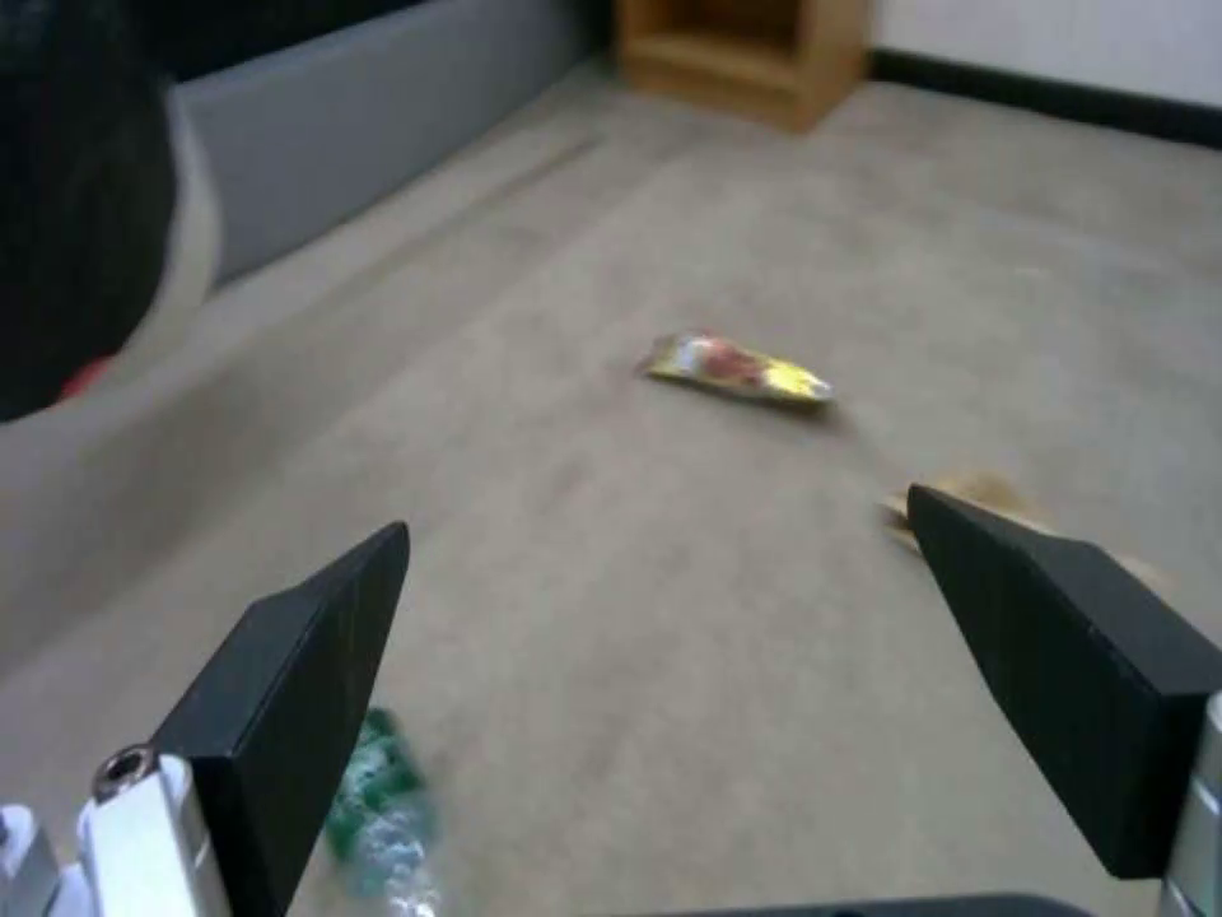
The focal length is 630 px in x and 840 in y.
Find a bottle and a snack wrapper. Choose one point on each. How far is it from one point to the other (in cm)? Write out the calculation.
Bottle: pixel (382, 804), depth: about 34.1 cm
Snack wrapper: pixel (740, 369), depth: about 64.1 cm
Offset across the image: about 32.9 cm
Depth offset = 64.1 - 34.1 = 30.0 cm
Straight-line distance = sqrt(offset across the image^2 + depth offset^2) = sqrt(32.9^2 + 30.0^2) = 44.5 cm
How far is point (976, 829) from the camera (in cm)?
37.7
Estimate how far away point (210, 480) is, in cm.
58.8
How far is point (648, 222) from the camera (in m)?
0.894
